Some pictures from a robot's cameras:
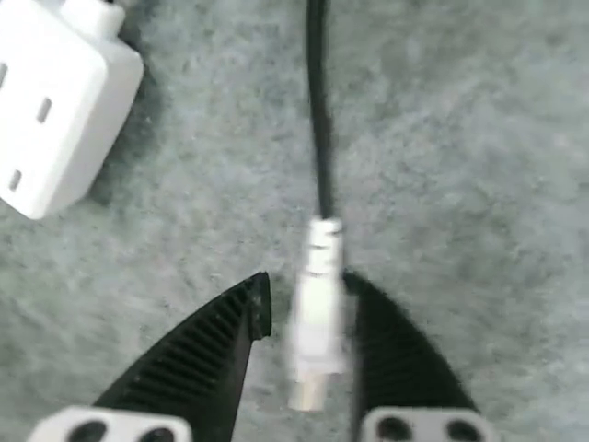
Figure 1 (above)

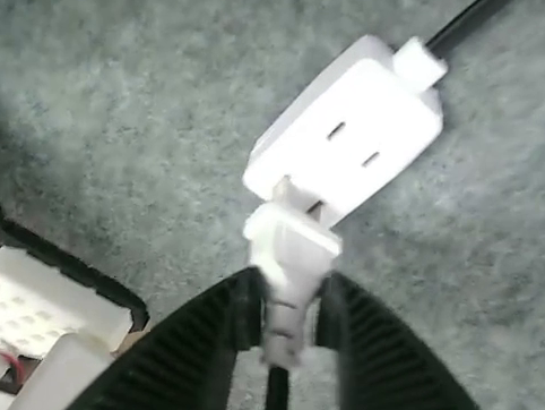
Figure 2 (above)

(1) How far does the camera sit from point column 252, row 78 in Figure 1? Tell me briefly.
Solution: That's 9.9 centimetres.
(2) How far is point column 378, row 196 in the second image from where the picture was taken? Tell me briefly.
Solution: 15.4 centimetres from the camera.
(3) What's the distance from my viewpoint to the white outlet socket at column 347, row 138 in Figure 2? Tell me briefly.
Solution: 13.1 centimetres.
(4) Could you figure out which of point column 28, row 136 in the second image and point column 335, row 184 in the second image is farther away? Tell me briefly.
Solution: Point column 28, row 136 in the second image is further.
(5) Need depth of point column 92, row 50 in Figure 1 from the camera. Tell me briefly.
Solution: Depth: 8.8 centimetres.
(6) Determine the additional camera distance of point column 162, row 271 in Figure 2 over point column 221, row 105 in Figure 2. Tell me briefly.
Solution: It's 4.5 centimetres deeper.
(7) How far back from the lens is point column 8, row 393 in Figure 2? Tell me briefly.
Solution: 20.5 centimetres or so.
